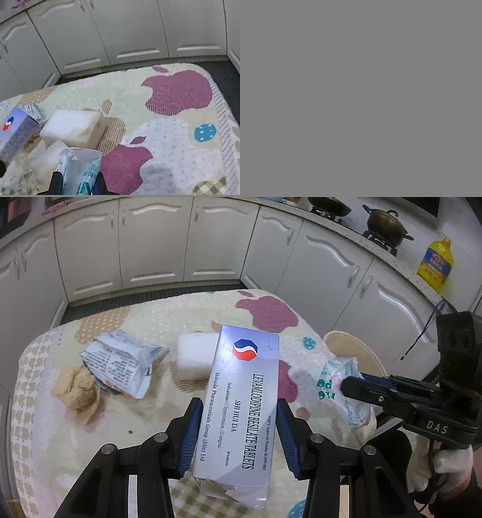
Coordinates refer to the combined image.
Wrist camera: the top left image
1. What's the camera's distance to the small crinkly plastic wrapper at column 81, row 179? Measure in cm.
10.2cm.
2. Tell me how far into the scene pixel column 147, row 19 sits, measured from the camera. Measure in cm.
118.7cm.
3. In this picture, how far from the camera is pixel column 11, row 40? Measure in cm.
102.9cm.
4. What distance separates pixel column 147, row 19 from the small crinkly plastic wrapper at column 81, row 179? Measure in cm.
125.3cm.
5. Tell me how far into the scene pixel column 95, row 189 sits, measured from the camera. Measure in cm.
9.8cm.
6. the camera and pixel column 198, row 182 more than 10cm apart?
Yes.
